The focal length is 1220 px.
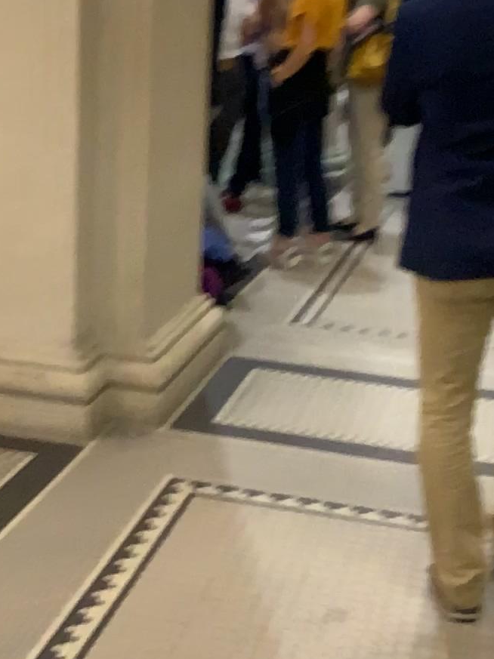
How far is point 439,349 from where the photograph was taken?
109 inches

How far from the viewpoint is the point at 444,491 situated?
9.30 ft

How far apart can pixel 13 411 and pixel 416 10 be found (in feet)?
6.25

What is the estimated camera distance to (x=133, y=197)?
387 centimetres

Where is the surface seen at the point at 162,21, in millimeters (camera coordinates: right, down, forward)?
(-269, -969, 3784)

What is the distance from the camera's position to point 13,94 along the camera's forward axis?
12.1 ft

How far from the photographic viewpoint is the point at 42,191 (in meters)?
3.76

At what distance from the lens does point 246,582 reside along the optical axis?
9.99 feet

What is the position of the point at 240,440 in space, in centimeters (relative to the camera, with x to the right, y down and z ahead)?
(-2, 35, 390)

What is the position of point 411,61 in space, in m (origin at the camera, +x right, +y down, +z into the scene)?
(0.36, -0.59, 2.66)

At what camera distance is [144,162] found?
12.7ft

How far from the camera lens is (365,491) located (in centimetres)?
359

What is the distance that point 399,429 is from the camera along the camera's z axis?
13.3 feet
